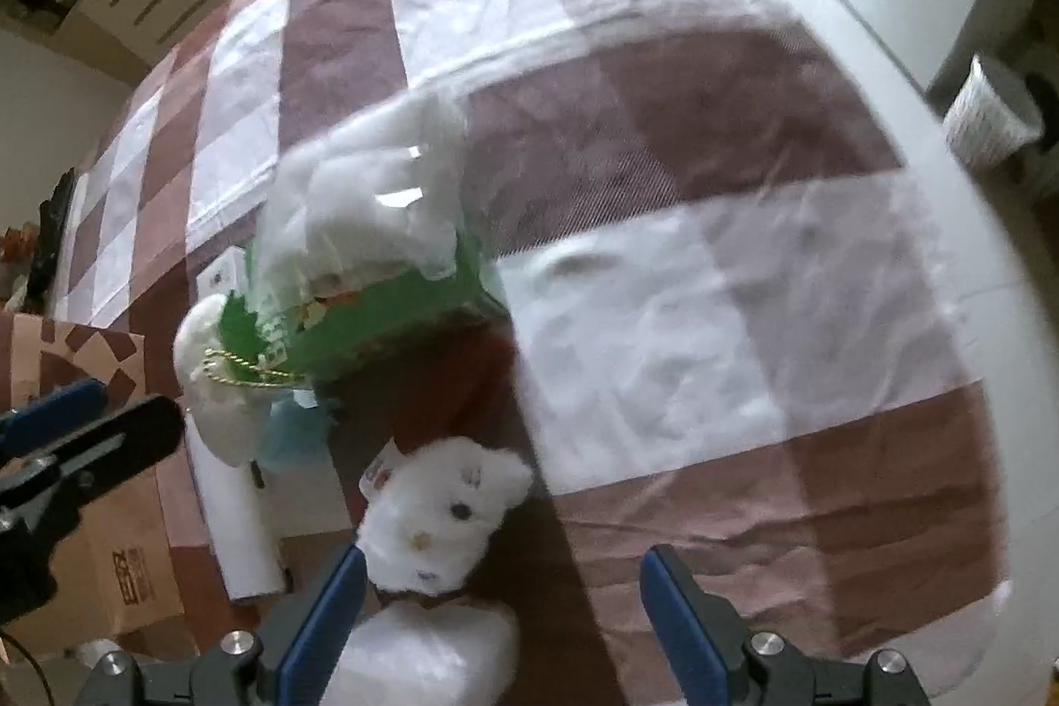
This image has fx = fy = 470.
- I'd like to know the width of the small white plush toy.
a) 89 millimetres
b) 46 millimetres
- b
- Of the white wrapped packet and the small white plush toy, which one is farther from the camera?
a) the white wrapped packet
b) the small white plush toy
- b
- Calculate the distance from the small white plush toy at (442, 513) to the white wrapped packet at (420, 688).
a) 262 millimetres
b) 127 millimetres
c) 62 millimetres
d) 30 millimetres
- c
